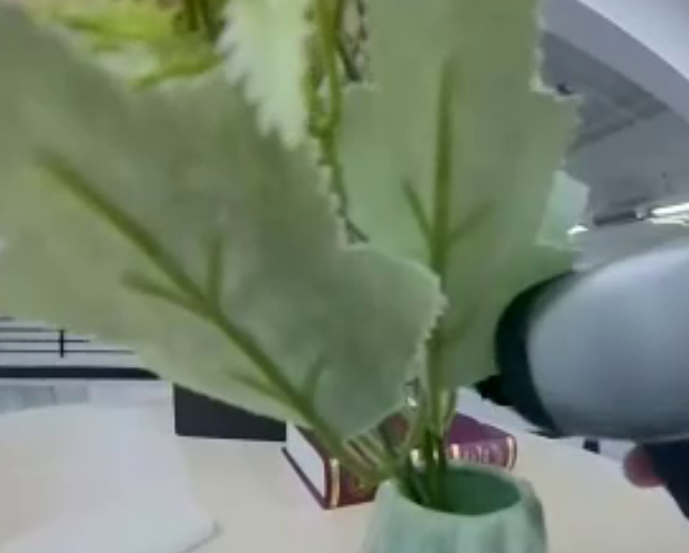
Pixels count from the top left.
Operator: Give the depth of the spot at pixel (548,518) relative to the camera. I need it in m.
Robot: 0.248 m
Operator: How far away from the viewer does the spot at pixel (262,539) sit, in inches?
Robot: 9.2 in
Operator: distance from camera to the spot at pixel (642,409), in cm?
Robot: 3.9 cm
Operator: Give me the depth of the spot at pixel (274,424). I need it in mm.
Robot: 451 mm
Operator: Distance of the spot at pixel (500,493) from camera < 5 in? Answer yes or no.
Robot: yes
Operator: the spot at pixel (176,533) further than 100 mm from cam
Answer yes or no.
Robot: yes
